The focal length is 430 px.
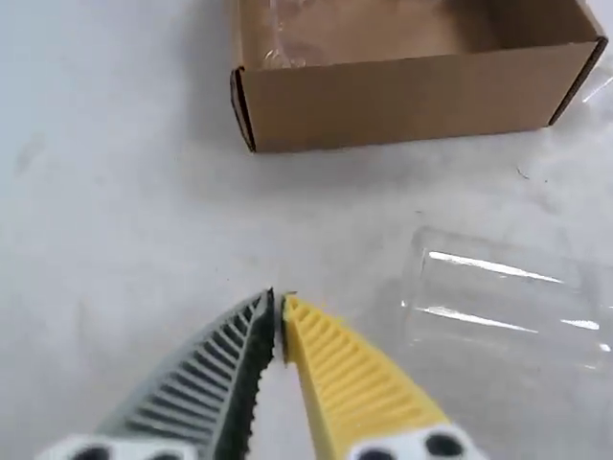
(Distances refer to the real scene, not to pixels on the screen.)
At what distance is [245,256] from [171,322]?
42 mm

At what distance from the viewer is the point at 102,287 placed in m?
0.194

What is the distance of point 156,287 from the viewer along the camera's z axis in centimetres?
19.3

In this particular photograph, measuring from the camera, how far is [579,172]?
0.696ft

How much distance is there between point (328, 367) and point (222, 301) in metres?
0.097

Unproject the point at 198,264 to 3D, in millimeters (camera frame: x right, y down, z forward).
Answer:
(-50, 15, 198)

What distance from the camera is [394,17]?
0.300 m

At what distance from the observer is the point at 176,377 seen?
9.5 centimetres

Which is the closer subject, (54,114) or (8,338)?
(8,338)

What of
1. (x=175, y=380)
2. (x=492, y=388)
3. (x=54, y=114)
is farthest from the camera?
(x=54, y=114)

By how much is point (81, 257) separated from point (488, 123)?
212 millimetres

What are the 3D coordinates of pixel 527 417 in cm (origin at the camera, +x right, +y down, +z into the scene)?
(8.1, 6.9, 16.0)

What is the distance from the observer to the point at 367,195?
213 millimetres

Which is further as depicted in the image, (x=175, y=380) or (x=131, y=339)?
(x=131, y=339)

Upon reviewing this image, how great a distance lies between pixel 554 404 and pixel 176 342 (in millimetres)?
148

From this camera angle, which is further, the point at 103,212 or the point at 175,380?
the point at 103,212

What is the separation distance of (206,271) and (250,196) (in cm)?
4.3

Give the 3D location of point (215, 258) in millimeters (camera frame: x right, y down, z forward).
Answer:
(-43, 13, 199)

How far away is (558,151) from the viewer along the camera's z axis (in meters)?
0.220

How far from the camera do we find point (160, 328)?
0.184 metres

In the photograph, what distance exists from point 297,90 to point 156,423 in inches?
6.33

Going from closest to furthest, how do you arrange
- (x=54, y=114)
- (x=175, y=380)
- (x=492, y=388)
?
(x=175, y=380) → (x=492, y=388) → (x=54, y=114)

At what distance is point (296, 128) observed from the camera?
223 millimetres
